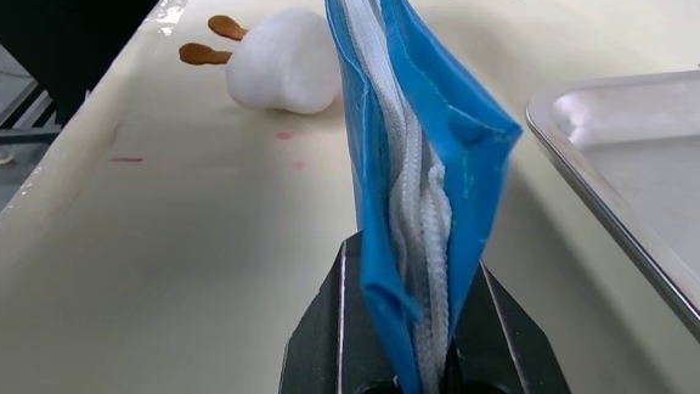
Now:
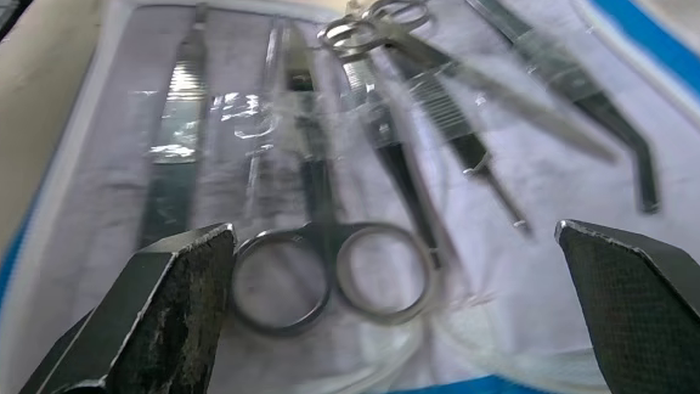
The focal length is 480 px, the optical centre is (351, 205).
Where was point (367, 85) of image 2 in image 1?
hidden
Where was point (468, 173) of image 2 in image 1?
hidden
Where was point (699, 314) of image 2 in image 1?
on the gripper
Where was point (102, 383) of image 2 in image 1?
on the gripper
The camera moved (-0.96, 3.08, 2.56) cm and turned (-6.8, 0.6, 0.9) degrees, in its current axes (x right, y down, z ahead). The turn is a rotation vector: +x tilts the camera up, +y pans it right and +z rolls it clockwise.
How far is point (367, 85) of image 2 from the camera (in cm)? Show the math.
Match in image 1: hidden, so can't triangulate
Depth by eye ≈ 15.5 cm
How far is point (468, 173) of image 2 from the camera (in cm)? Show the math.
Match in image 1: hidden, so can't triangulate
Depth by eye ≈ 12.6 cm
